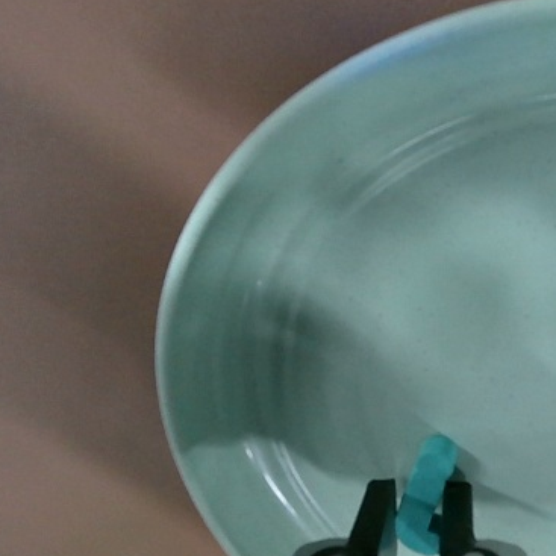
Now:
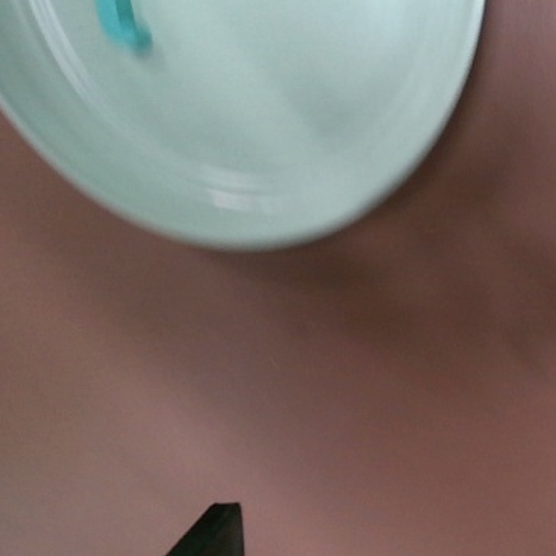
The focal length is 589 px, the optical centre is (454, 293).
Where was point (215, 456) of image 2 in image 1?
out of view
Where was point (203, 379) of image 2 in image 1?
out of view
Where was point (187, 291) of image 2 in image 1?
out of view
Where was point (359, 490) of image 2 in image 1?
out of view
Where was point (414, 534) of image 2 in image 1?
out of view
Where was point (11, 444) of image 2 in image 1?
out of view
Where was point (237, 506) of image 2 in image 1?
on the gripper
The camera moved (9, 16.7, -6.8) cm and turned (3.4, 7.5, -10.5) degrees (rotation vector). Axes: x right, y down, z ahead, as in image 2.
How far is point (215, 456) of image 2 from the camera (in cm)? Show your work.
Match in image 1: out of view, so can't triangulate
Estimated depth ≈ 30.6 cm
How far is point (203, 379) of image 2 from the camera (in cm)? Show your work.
Match in image 1: out of view, so can't triangulate
Estimated depth ≈ 28.7 cm
